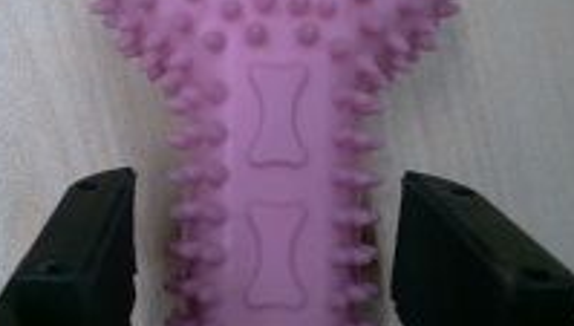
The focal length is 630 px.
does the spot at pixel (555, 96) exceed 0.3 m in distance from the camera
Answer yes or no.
No
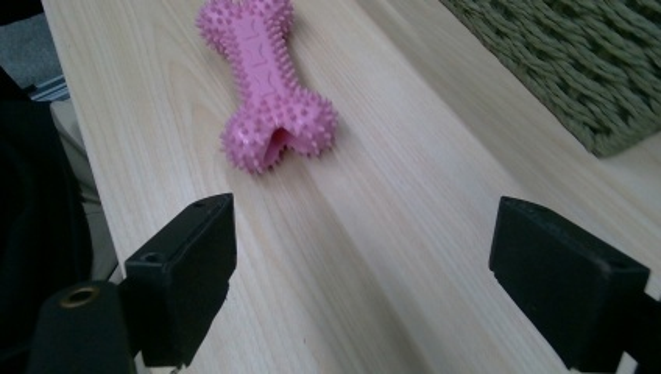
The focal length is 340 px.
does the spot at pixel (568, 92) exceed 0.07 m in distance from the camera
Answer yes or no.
Yes
